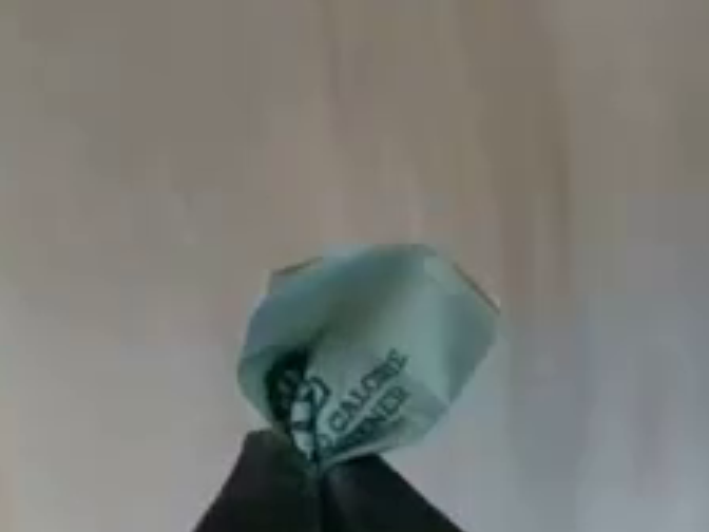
Operator: What's the distance to the point at (508, 302) from the camera position?
Robot: 4.8 inches
Operator: Estimate how far from the lens the point at (504, 166) is.
Robot: 4.6 inches
Operator: Say the depth of the point at (102, 71).
Robot: 4.5 inches
